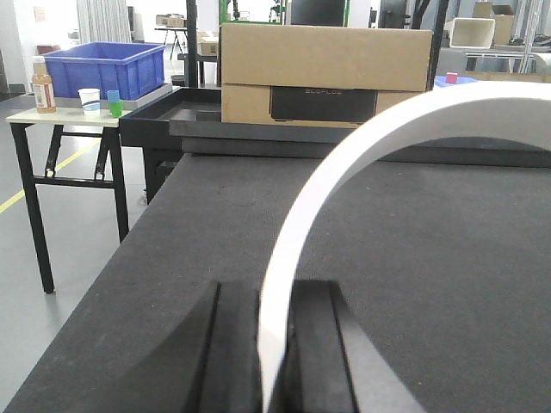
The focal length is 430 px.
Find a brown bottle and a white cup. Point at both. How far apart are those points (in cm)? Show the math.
Brown bottle: at (43, 85), depth ≈ 152.4 cm
White cup: at (89, 100), depth ≈ 152.0 cm
Offset across the image ≈ 17.3 cm
Depth offset = 152.4 − 152.0 = 0.4 cm
Total distance = √(offset across the image² + depth offset²) = √(17.3² + 0.4²) = 17.3 cm
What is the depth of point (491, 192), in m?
0.84
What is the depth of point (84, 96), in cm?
152.1
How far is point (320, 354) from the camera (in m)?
0.08
